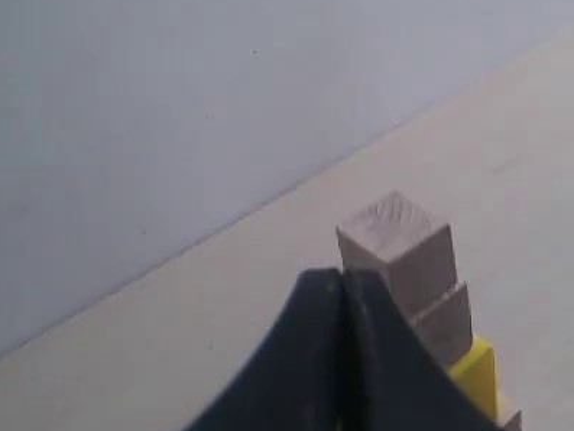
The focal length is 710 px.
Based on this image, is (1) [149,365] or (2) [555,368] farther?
(1) [149,365]

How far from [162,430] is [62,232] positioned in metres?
0.185

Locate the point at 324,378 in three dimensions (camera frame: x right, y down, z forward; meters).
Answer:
(0.005, 0.019, 0.087)

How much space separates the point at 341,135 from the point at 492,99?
189 mm

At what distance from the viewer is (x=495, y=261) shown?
23.87 inches

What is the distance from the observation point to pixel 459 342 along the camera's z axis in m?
0.366

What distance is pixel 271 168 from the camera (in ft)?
2.341

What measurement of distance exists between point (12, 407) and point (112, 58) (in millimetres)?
283

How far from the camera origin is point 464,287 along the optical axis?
0.350 m

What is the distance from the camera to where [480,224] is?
641 mm

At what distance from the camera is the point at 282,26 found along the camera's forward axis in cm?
63.6

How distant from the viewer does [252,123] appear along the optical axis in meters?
0.673

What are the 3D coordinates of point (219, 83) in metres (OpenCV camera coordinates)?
(-0.061, -0.117, 0.629)

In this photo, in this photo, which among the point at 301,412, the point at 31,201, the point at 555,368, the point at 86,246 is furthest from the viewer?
the point at 86,246

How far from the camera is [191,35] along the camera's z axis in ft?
1.935

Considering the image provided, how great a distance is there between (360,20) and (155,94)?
0.220 metres

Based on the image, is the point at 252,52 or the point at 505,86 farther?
the point at 505,86

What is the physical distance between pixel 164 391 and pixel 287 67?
299mm

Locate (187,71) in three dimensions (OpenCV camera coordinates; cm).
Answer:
(-8.5, -12.3, 60.5)

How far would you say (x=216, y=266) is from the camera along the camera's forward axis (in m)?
0.674

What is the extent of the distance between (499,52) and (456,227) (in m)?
0.291

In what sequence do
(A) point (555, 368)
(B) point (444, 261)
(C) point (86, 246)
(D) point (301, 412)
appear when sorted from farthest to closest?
(C) point (86, 246), (A) point (555, 368), (B) point (444, 261), (D) point (301, 412)

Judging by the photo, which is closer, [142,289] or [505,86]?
[142,289]
